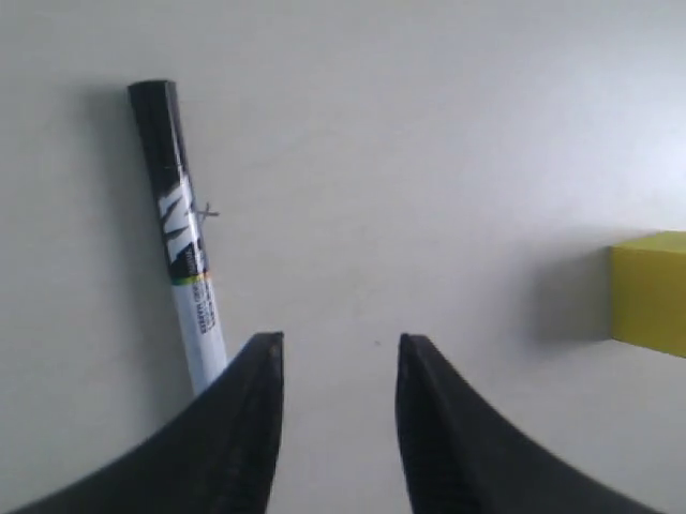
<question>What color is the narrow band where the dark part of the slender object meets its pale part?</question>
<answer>Yellow-green</answer>
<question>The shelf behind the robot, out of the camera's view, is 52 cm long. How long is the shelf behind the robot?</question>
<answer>The shelf behind the robot is 52 cm long.</answer>
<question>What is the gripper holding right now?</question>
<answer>Nothing</answer>
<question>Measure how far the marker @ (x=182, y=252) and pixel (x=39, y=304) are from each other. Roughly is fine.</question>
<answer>54 mm</answer>
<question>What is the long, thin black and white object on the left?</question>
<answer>A marker</answer>
